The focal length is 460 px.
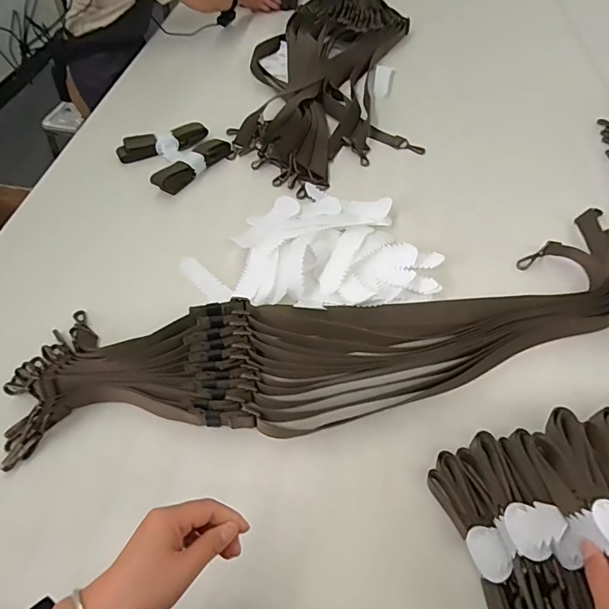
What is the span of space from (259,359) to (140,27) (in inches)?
46.03

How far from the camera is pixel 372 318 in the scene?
72.5 cm

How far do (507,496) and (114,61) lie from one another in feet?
4.70

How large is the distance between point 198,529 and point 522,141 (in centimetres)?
102.0

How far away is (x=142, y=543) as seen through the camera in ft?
1.19

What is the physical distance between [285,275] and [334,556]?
40.5 centimetres

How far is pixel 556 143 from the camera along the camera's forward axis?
103.5 centimetres

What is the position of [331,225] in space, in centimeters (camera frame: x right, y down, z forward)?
(4.9, -14.4, 84.1)

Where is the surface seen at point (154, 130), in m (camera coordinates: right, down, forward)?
(-0.331, -0.384, 0.987)

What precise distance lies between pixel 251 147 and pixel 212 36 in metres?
0.60

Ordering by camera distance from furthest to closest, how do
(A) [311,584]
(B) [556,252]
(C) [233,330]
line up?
(B) [556,252]
(C) [233,330]
(A) [311,584]

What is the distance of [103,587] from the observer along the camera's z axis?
343 millimetres

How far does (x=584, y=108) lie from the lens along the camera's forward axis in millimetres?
1115

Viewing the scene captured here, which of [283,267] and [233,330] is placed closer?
[233,330]

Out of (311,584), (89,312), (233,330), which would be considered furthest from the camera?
(89,312)

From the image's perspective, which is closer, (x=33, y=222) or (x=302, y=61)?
(x=33, y=222)

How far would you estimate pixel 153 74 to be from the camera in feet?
3.87

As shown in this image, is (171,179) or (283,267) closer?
(283,267)

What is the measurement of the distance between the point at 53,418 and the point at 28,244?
34.8 cm

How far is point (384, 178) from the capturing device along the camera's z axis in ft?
3.16

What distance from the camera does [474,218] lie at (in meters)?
0.88

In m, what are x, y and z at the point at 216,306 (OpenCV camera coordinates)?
(-0.127, 0.002, 0.659)

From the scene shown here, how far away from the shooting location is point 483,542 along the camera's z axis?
50.4cm
